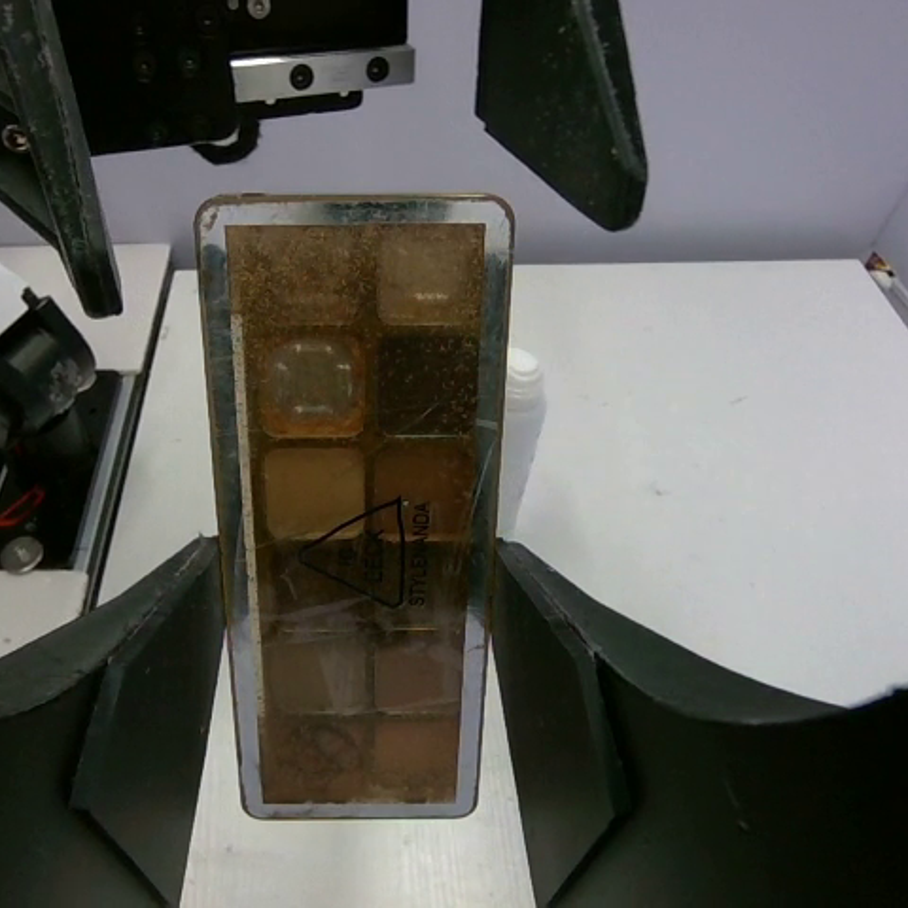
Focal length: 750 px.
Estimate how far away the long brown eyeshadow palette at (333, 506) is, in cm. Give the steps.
Physical size ≈ 5.0 cm
Edges: (218, 506), (494, 506)
Size in the image = 494 - 218 = 276 px
Depth = focal length × physical size / size in the image = 750 × 5.0 / 276 = 13.6 cm
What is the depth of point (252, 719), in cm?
14.9
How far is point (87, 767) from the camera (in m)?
0.075
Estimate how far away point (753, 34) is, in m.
0.622
